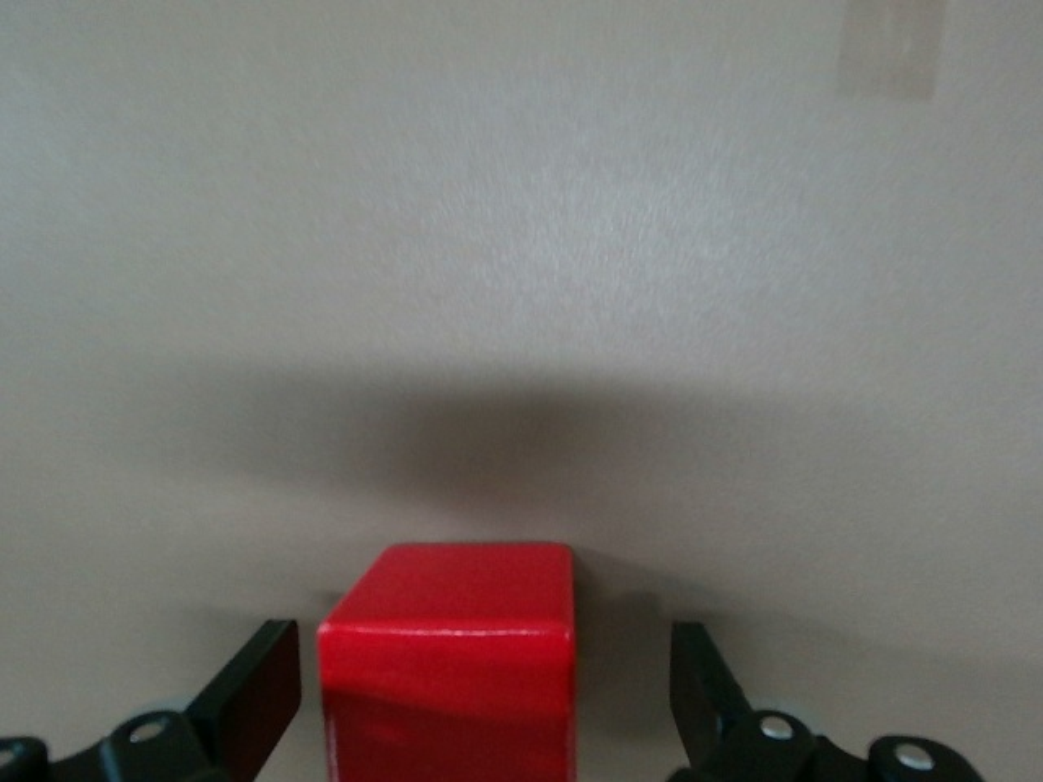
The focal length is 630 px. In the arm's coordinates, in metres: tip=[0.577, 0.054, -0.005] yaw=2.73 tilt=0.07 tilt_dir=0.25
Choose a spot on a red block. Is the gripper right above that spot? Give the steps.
Red block: at (447, 652)
Spot straight below the gripper: (487, 637)
Error right in the image ~ -0.002 m
Error up in the image ~ 0.018 m (measured in the arm's xy plane; from this camera angle, the point appears below the landing spot)
Image right, in the arm's axes = (cos(yaw), sin(yaw)) = (cos(2.73), sin(2.73)) = (-0.916, 0.400)
Image up, in the arm's axes = (-sin(yaw), cos(yaw)) = (-0.400, -0.916)
Move = error right * image right + error up * image up = -0.002 * (-0.916, 0.400) + 0.018 * (-0.400, -0.916) = (-0.005, -0.017) m
Goal = tip + move = (0.577, 0.054) + (-0.005, -0.017) = (0.572, 0.037) m
Distance to move = sqrt((-0.005)**2 + (-0.017)**2) = 0.018 m
Lined up (within 0.02 m)? 0.018 < 0.02, so yes
